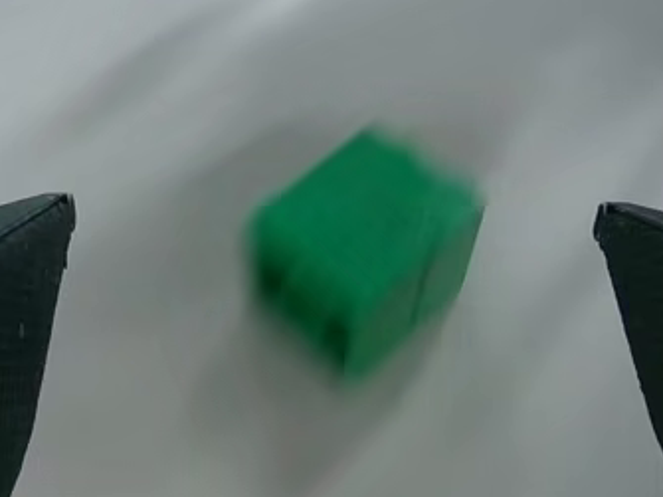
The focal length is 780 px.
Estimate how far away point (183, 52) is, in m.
0.246
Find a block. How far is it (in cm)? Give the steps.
Position in the image: (361, 246)
Edges: (287, 324), (444, 167)
Size in the image = sqrt((444 - 287)**2 + (324 - 167)**2) = 222 px
True size ~ 4.7 cm
Distance = focal length * true size / size in the image = 780 * 4.7 / 222 = 16.5 cm
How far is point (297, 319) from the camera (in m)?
0.165
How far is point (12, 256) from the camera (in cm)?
8.1
